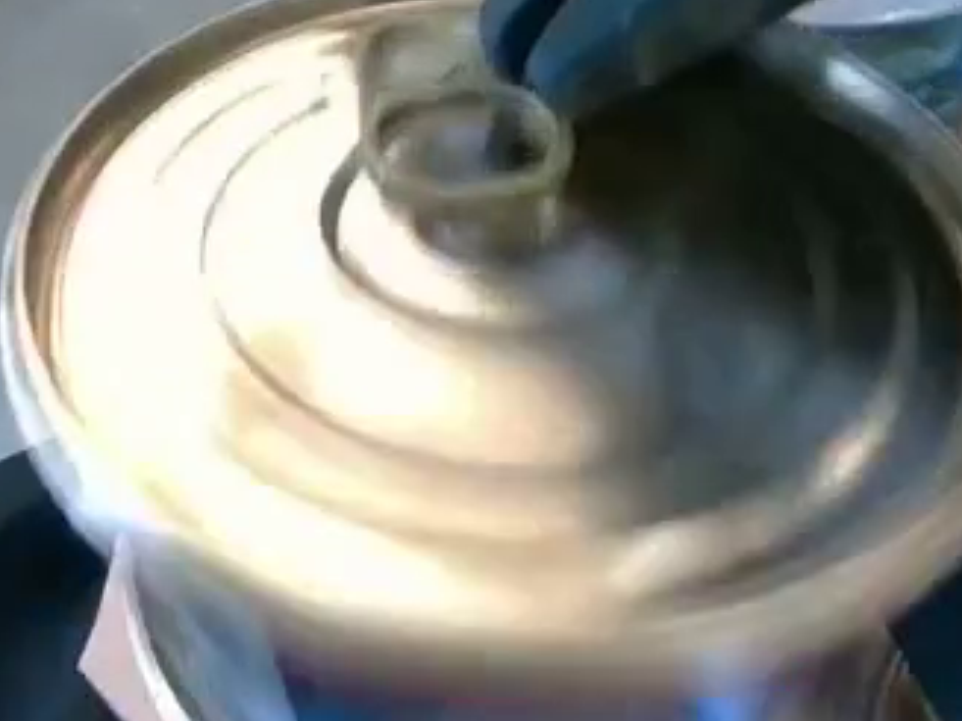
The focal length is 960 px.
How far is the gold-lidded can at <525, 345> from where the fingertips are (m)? Looks like 0.027 m.
